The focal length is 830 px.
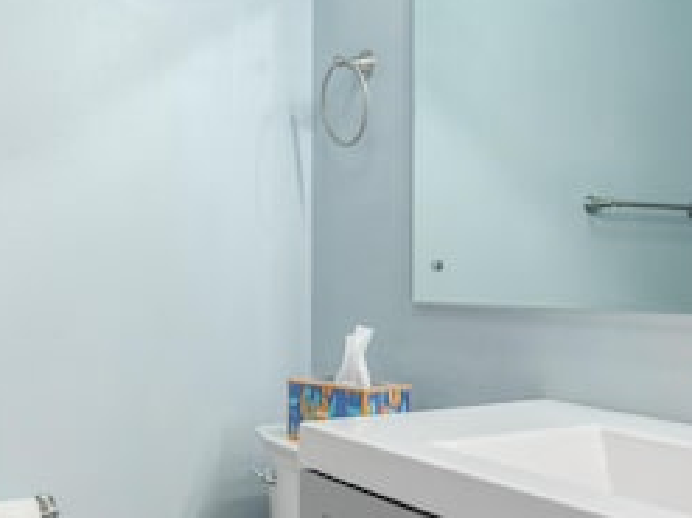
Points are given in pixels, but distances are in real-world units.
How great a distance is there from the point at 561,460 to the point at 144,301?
96 centimetres

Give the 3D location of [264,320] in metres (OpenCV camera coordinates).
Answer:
(-0.20, 0.15, 1.95)

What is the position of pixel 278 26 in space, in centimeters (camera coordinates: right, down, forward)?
(-17, -56, 198)

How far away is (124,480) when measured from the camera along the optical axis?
1740 millimetres

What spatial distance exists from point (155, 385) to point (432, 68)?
89cm

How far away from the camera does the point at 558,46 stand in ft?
4.95

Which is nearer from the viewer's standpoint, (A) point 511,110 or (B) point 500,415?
(B) point 500,415

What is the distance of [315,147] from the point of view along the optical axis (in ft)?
6.66

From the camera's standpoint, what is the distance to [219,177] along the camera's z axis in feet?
6.16

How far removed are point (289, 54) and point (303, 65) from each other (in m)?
0.05

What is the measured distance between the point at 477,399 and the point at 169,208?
30.1 inches

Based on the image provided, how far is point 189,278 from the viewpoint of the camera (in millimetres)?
1831

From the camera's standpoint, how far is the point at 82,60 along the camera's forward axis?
1.69 m

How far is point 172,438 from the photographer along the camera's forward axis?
5.92 ft

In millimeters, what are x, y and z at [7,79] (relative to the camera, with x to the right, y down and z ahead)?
(-688, -362, 1593)

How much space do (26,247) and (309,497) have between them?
84cm

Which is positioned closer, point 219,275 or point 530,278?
point 530,278

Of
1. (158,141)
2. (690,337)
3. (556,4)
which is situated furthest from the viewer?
(158,141)

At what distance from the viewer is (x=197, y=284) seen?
1.84 metres

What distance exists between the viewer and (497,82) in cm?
161

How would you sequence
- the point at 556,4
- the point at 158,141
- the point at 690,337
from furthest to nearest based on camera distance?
1. the point at 158,141
2. the point at 556,4
3. the point at 690,337

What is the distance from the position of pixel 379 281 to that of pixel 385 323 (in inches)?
3.7
